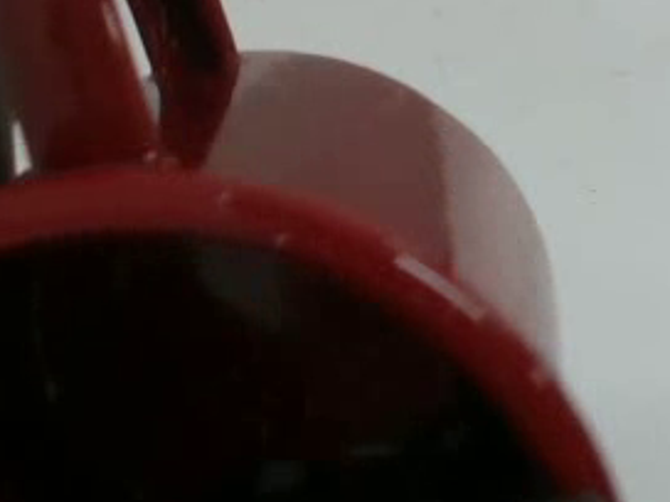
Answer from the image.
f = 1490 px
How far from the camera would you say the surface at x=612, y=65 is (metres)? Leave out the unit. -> 0.536
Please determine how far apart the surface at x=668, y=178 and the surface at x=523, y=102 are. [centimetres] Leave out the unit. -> 5.7
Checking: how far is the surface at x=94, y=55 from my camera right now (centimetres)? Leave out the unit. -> 15.9
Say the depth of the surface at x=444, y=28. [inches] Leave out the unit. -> 20.9
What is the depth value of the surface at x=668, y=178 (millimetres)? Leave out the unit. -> 511
